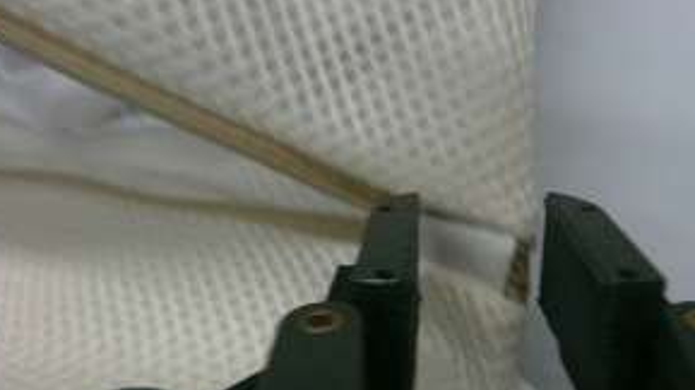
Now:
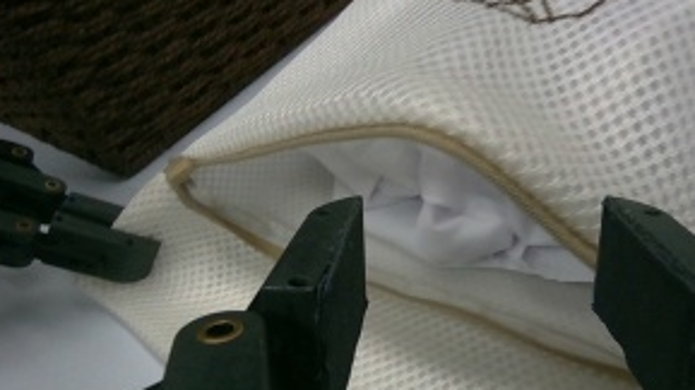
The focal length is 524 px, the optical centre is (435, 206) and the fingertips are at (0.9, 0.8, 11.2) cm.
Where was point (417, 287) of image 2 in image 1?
[18, 160]
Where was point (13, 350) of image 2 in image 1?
out of view
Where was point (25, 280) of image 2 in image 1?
out of view
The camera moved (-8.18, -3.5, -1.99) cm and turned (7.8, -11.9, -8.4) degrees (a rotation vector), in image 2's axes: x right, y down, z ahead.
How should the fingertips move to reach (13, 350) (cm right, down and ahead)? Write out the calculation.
Match in image 1: out of view, so can't triangulate
Estimated depth ~ 22.1 cm
Right of the camera ~ -18.0 cm
Down from the camera ~ 6.2 cm
Offset = (right, down, depth) - fingertips = (-18.0, 6.2, 22.1) - (0.9, 0.8, 11.2) = (-18.9, 5.4, 10.9) cm
Would closing now pinch that exact spot? no
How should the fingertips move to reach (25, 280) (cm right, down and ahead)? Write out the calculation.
Match in image 1: out of view, so can't triangulate
Estimated depth ~ 24.8 cm
Right of the camera ~ -19.6 cm
Down from the camera ~ 3.6 cm
Offset = (right, down, depth) - fingertips = (-19.6, 3.6, 24.8) - (0.9, 0.8, 11.2) = (-20.5, 2.8, 13.6) cm
Would closing now pinch that exact spot? no
